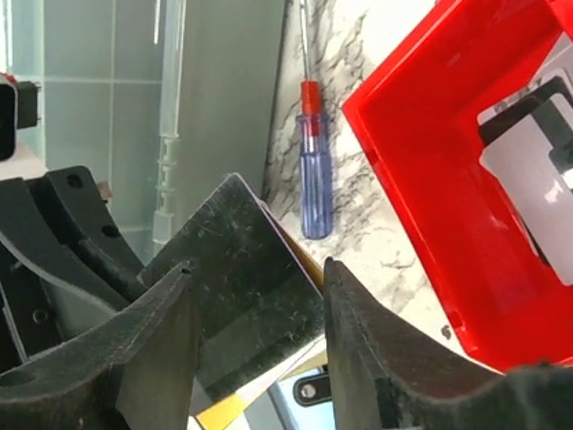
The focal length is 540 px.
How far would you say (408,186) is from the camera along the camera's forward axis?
270 millimetres

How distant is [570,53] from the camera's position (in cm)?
26.4

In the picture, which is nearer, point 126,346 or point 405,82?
point 126,346

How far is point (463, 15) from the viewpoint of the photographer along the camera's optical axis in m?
0.235

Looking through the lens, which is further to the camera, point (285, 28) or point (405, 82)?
point (285, 28)

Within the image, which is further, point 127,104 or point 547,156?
point 127,104

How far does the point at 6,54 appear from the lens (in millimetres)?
319

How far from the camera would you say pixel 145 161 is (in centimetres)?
38.9

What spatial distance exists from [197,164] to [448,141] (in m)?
0.191

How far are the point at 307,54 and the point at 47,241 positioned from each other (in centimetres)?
25.5

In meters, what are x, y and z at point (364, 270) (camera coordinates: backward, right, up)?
(-0.402, 0.057, -0.041)

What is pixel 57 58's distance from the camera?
331mm

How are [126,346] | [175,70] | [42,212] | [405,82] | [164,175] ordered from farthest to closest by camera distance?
[164,175] > [175,70] > [405,82] > [42,212] > [126,346]

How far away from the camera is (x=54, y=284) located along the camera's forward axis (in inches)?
8.81

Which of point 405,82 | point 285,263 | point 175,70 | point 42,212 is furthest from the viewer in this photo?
point 175,70

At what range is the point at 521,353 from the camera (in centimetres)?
25.0

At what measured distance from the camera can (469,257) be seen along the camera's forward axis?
0.269m

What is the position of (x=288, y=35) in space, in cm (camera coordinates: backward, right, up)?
(-43.3, 0.2, 14.5)

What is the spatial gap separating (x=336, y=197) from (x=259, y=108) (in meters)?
0.100

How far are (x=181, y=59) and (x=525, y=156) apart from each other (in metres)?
0.221

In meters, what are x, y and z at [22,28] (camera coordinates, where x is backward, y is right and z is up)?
(-0.316, -0.158, 0.112)

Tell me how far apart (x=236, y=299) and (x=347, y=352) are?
88 millimetres

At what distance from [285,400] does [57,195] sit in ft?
1.038
